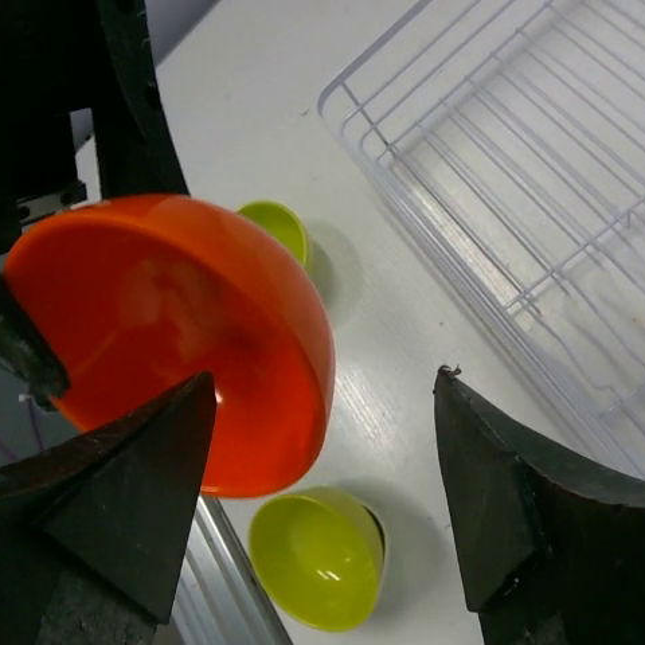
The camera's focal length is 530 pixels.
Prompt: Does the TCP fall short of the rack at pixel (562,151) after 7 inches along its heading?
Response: Yes.

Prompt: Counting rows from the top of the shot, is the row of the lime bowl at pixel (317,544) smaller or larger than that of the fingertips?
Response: Larger.

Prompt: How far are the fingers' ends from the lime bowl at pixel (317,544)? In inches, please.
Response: 13.7

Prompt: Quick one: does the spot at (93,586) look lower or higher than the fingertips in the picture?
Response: Lower.

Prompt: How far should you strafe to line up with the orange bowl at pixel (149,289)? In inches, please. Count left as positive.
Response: 2.4

